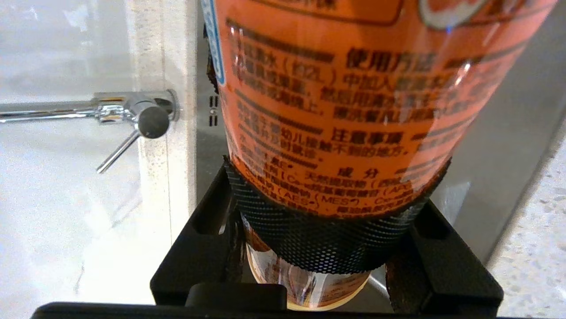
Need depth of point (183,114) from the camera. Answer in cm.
43.4
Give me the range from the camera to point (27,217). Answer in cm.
44.1
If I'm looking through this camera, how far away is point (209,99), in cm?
43.8
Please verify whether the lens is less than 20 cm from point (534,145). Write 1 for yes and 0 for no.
0
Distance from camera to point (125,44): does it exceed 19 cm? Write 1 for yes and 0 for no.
1
